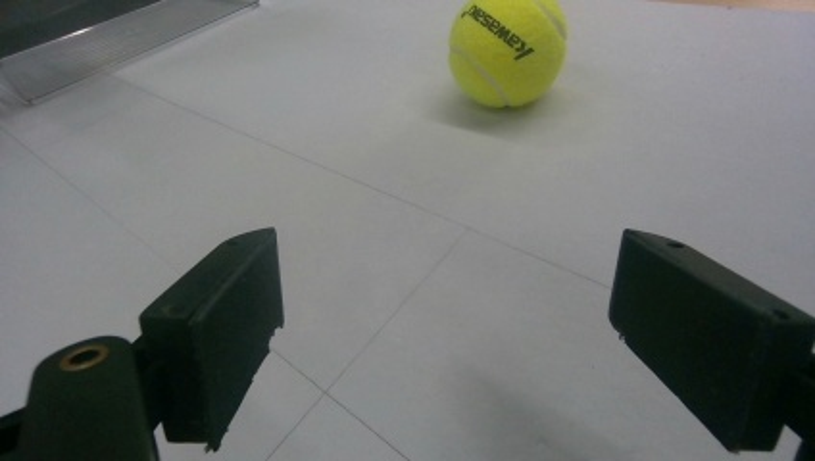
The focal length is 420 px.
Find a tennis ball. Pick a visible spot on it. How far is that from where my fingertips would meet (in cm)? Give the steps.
Where the fingertips would meet: pixel (439, 254), depth ≈ 11.2 cm
Tennis ball: pixel (508, 33), depth ≈ 21.2 cm
Forward = object depth - fingertip depth = 21.2 - 11.2 = 10.0 cm
Right of the fingertips ≈ 4.3 cm
Down from the fingertips ≈ -10.7 cm
Straight-line distance = √(forward² + right² + down²) = √(10.0² + 4.3² + (-10.7)²) = 15.3 cm
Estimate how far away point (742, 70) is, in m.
0.258
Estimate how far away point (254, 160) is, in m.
0.250
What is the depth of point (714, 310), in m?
0.069
